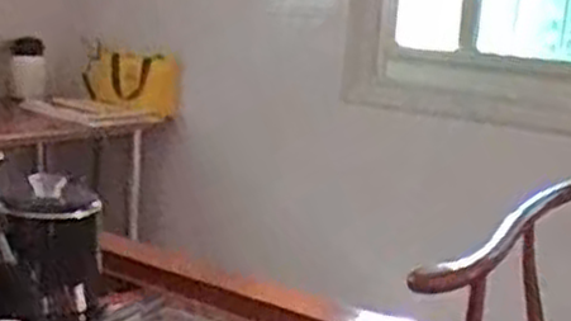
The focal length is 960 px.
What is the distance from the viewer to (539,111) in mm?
2171

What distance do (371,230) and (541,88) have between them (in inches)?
26.02

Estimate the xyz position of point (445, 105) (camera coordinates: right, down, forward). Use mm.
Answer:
(382, -129, 2325)

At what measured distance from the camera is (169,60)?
8.495 ft

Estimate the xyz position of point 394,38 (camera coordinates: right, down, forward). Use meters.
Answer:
(0.255, -0.284, 2.287)

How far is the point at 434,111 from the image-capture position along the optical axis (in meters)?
2.353

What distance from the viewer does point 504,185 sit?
2.305 meters

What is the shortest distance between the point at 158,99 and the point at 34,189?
5.527 feet

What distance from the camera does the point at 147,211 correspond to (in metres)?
2.875

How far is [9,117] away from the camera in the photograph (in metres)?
2.648

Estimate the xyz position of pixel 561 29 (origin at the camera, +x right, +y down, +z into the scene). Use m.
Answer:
(0.681, -0.320, 2.414)

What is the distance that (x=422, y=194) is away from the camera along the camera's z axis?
2.493 m

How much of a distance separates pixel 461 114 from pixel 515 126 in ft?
0.478

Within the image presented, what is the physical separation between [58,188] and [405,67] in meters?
1.424

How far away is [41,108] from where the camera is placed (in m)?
2.658

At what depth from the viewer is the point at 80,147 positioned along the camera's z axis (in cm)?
271.2

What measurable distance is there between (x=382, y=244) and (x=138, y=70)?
83.1cm

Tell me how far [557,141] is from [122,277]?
1.290 m
